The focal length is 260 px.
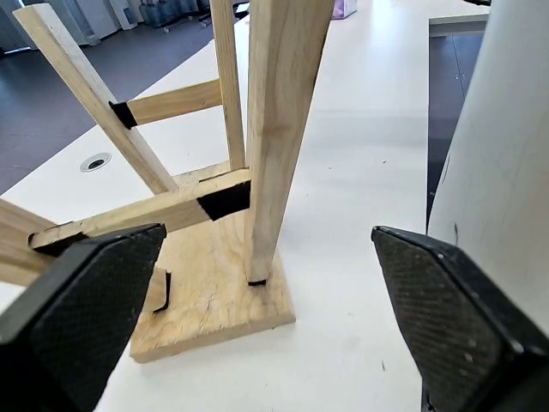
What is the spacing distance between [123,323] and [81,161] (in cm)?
53.5

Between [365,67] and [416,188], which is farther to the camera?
[365,67]

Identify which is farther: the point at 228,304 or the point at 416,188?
the point at 416,188

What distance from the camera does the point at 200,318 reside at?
208 millimetres

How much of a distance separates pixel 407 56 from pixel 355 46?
0.466ft

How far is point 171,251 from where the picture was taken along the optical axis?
0.254m

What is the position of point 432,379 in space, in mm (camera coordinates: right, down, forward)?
(39, 39, 64)

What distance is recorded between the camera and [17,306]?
0.169 ft

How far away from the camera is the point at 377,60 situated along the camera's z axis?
1.819 feet

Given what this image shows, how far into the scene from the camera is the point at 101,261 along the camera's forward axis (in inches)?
2.58

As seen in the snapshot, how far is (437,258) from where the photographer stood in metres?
0.064

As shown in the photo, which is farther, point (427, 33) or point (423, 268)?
point (427, 33)

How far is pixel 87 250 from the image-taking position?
0.215 feet

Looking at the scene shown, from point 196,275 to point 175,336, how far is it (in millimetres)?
52

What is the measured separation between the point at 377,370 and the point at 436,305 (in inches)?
5.92

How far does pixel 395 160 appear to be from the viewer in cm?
33.8

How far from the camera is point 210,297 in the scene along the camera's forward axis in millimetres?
217

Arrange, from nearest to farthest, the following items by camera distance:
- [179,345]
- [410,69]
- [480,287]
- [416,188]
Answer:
[480,287] < [179,345] < [416,188] < [410,69]

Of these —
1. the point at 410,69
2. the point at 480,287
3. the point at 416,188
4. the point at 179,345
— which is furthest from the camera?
the point at 410,69

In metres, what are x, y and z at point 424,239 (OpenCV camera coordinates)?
(0.044, 0.006, 0.076)

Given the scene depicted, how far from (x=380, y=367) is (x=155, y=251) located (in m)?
0.174

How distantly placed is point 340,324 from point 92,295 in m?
0.182

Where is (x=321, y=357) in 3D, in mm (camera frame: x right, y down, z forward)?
(35, 101, 190)
